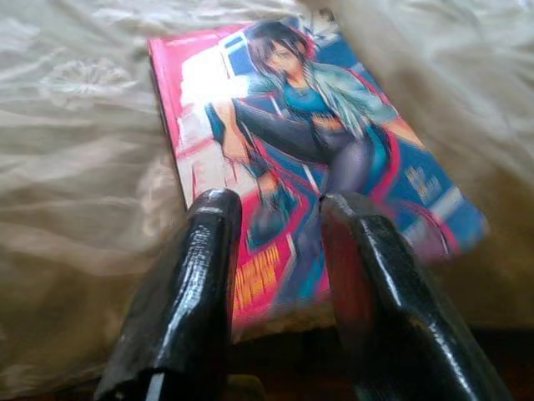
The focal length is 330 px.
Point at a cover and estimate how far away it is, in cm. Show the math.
Pixel: (277, 117)
Edges: (182, 188), (397, 114)
Span in the image = √((397 − 182)² + (188 − 114)²) = 227 px
Physical span ≈ 14.6 cm
Depth = focal length × physical span / span in the image = 330 × 14.6 / 227 = 21.2 cm
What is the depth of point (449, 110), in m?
0.228
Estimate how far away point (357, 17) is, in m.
0.280
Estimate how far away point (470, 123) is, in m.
0.223
